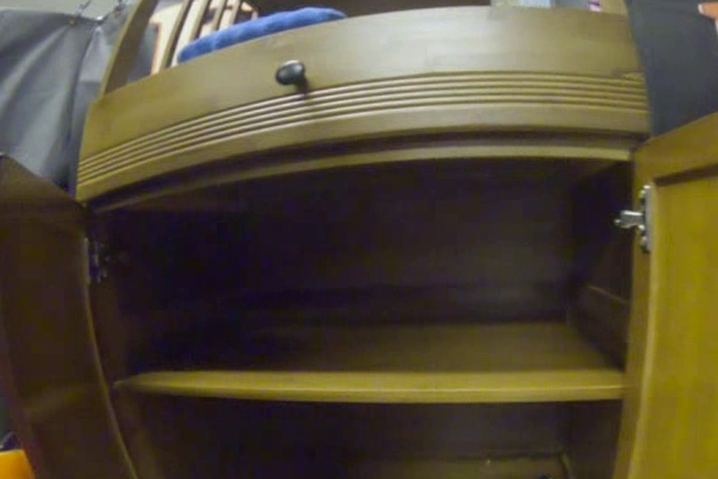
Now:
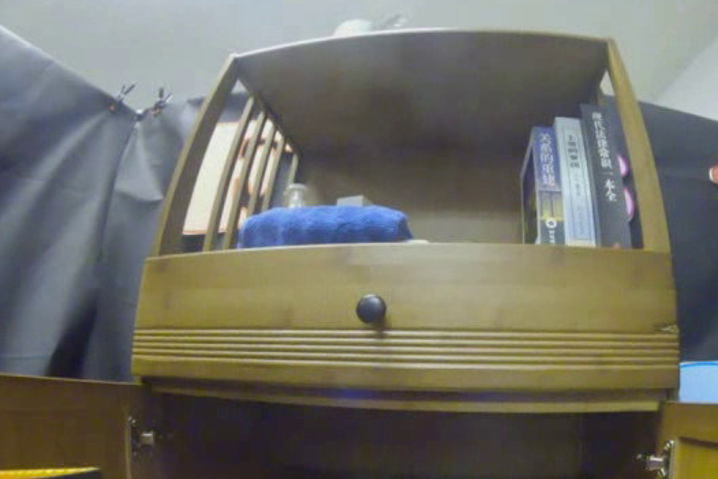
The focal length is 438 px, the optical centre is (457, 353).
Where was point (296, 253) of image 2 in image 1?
[224, 53]
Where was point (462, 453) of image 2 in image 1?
[436, 261]
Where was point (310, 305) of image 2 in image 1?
[234, 88]
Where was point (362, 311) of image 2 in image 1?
[281, 77]
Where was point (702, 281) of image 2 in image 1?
[695, 96]
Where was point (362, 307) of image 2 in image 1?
[281, 73]
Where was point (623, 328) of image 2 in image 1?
[575, 70]
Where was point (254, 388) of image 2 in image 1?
[186, 179]
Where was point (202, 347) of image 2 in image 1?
[138, 154]
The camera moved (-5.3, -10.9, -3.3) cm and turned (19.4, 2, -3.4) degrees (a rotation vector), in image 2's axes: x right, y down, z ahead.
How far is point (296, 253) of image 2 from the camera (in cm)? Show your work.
Same point in image 1: (224, 53)
Lens distortion: too large to triangulate
Depth by eye ≈ 36.4 cm
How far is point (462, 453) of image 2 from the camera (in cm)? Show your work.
Same point in image 1: (436, 261)
Lens distortion: too large to triangulate
Depth by eye ≈ 62.1 cm
